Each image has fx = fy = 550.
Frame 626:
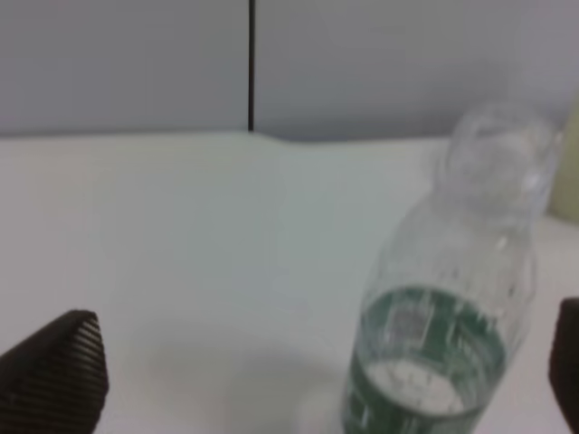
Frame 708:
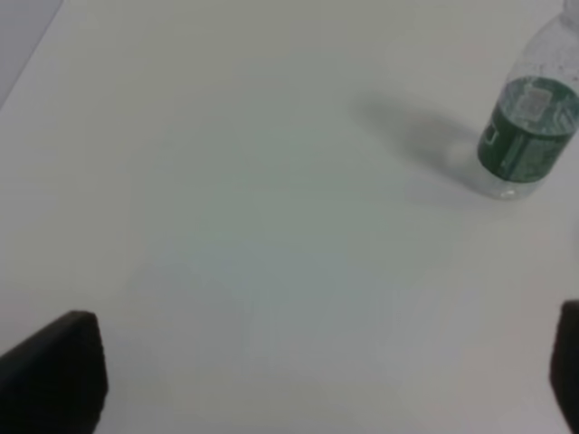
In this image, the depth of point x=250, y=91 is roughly 47.1 centimeters.
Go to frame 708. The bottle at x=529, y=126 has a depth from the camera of 34.6 centimeters.
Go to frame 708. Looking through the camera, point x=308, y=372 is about 31.2 centimeters away.
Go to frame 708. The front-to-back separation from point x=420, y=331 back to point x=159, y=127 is 10.7 centimeters.
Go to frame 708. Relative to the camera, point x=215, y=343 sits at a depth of 32.2 centimeters.
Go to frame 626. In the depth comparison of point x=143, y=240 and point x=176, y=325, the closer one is point x=176, y=325.
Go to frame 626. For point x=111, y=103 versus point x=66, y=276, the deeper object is point x=111, y=103.
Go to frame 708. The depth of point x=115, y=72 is 48.2 centimeters.
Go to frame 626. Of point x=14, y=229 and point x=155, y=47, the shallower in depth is point x=14, y=229.
